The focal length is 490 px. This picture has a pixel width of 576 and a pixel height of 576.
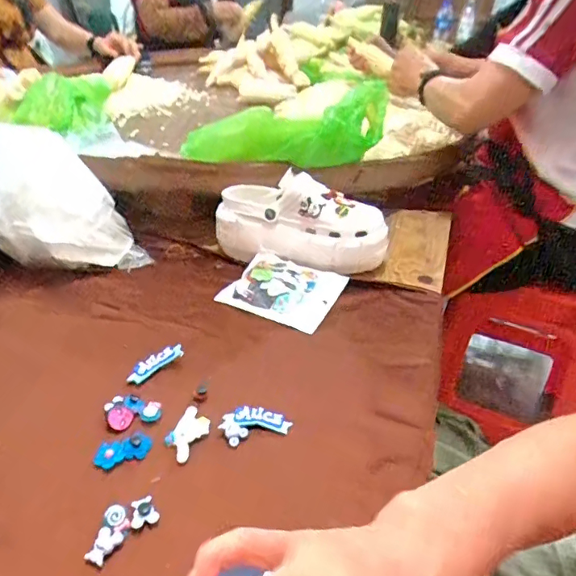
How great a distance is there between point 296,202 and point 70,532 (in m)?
0.458

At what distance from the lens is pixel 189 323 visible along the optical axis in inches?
24.14

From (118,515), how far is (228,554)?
0.190 m

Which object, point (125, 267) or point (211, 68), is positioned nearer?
point (125, 267)

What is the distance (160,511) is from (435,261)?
495 millimetres

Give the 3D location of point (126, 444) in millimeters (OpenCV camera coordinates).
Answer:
(-146, 140, 443)

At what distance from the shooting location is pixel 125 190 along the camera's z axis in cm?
73.1

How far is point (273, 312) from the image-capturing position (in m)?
0.617

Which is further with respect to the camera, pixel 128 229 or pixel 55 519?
pixel 128 229

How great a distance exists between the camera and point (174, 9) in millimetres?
1858

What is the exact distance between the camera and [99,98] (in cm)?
111.4

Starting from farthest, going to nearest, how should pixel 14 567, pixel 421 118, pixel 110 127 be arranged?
1. pixel 421 118
2. pixel 110 127
3. pixel 14 567

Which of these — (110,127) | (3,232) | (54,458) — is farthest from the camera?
(110,127)

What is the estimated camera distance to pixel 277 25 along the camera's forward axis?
1491 millimetres

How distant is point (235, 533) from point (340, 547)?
0.051m

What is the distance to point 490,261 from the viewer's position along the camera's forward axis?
0.930 m

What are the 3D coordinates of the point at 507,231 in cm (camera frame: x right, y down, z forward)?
(39.7, -10.1, 88.8)

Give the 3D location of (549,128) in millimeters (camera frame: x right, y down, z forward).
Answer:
(417, -254, 784)

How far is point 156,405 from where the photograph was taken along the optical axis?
1.588 feet

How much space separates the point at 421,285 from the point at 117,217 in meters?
0.451

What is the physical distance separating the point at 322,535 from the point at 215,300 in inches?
17.21

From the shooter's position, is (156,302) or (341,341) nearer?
(341,341)

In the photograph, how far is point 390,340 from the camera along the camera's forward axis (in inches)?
22.64
